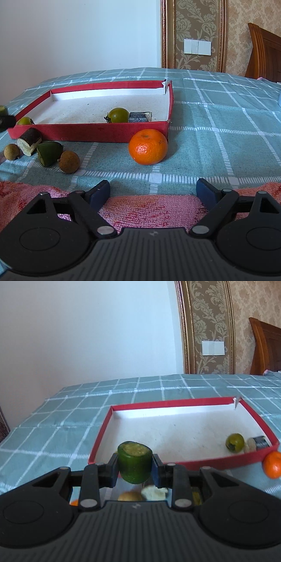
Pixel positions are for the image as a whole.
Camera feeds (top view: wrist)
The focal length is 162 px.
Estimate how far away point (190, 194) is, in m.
0.15
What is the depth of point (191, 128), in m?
0.25
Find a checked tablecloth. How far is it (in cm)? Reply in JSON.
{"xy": [230, 138], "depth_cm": 23.1}
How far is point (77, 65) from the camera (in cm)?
80.1
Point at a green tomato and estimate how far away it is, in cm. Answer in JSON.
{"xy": [118, 115], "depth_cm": 23.4}
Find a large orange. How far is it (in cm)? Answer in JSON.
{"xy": [148, 146], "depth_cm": 17.3}
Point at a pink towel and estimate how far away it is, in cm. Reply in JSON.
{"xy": [155, 207], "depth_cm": 13.0}
